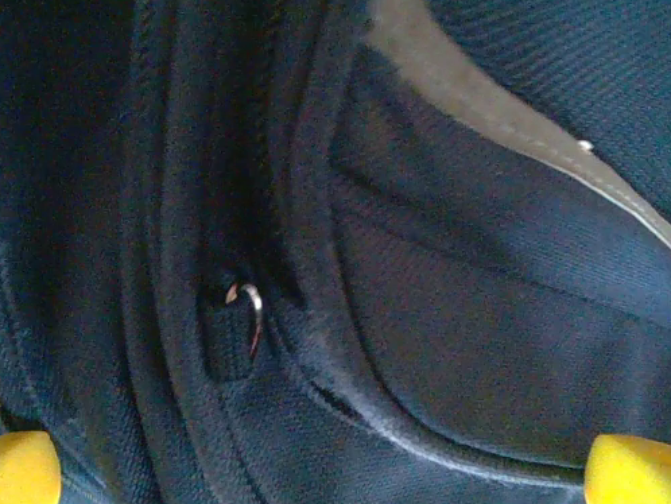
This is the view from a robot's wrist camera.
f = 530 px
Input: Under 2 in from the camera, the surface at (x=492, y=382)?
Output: nope
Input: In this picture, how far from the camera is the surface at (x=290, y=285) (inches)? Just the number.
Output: 3.6
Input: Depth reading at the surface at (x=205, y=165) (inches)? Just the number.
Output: 3.3
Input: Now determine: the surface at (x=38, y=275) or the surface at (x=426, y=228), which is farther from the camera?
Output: surface at (x=426, y=228)
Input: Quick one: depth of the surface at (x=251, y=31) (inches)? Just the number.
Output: 3.2
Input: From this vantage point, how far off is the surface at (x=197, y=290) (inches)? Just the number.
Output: 3.4
